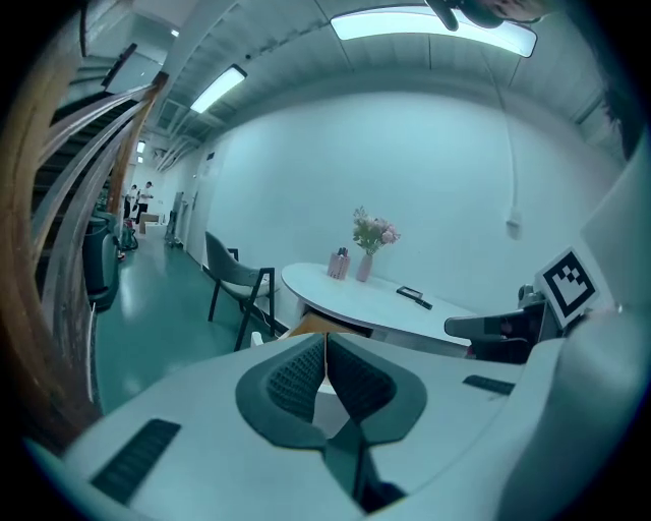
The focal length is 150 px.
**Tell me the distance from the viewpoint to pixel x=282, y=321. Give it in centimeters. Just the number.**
122.7

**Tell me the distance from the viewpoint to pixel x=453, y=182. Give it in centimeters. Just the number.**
71.0

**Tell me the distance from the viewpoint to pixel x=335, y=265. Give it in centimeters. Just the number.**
64.4

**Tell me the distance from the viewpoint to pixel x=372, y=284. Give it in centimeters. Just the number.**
73.0

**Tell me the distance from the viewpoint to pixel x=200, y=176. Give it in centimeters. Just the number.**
220.4

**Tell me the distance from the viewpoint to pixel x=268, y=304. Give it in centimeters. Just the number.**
135.8

